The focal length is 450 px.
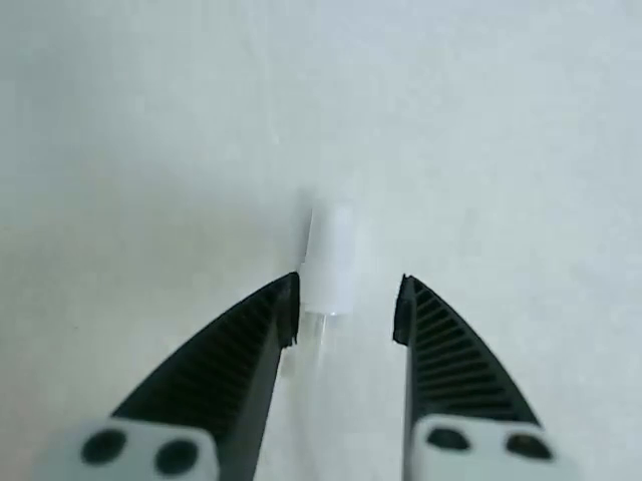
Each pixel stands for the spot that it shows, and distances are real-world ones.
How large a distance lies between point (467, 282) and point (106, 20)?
0.21 m

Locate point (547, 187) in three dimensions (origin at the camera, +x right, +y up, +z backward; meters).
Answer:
(0.102, 0.025, -0.212)

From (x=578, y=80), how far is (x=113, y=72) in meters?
0.22

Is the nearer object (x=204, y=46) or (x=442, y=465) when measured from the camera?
(x=442, y=465)

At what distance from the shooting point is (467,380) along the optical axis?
0.10 meters

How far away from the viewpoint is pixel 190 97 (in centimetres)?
21.3

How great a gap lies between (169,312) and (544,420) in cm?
17.9

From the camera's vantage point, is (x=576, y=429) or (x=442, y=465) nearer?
(x=442, y=465)

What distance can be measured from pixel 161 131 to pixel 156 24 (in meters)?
0.05

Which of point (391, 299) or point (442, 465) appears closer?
point (442, 465)

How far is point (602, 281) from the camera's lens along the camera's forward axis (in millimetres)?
211

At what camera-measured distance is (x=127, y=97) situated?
0.21 meters

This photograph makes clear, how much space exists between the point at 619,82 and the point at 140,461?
9.65 inches

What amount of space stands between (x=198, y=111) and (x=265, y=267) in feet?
0.26

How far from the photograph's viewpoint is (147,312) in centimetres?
20.9

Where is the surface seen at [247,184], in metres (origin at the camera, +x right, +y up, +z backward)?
(-0.038, 0.026, -0.211)

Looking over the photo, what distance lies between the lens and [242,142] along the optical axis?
8.35 inches

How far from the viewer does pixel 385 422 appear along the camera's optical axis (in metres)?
0.21

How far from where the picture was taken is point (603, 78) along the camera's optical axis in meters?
0.21

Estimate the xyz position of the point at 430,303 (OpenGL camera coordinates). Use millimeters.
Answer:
(27, -17, -122)

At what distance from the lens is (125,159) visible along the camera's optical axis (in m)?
0.21
